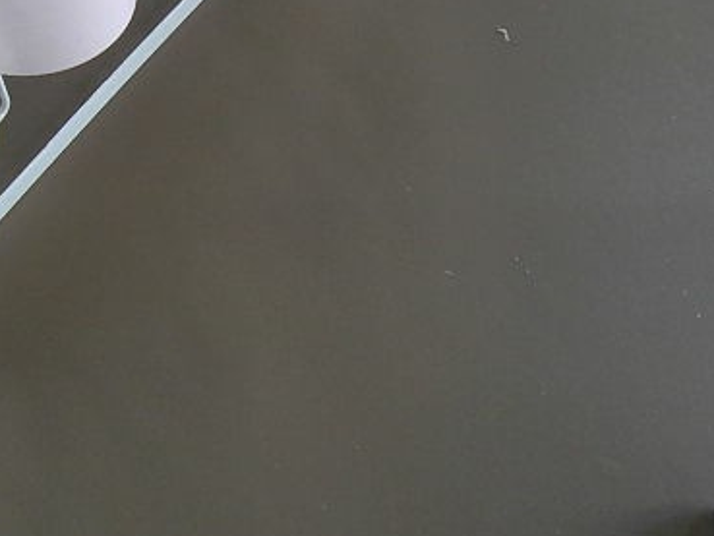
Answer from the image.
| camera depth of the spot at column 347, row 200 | 16 in |
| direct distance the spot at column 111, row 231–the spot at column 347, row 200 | 4 in |
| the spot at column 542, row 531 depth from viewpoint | 15 in |
